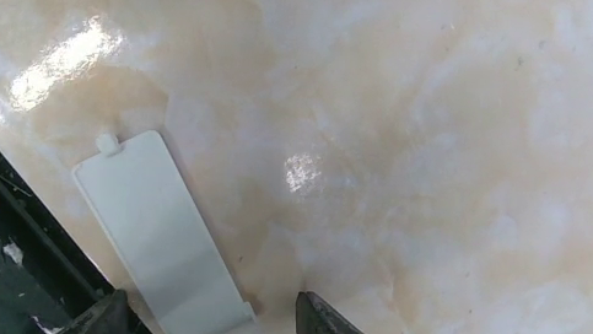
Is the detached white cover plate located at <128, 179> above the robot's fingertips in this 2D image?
yes
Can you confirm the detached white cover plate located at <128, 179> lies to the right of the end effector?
no
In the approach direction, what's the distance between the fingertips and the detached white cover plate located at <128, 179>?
1.5 cm
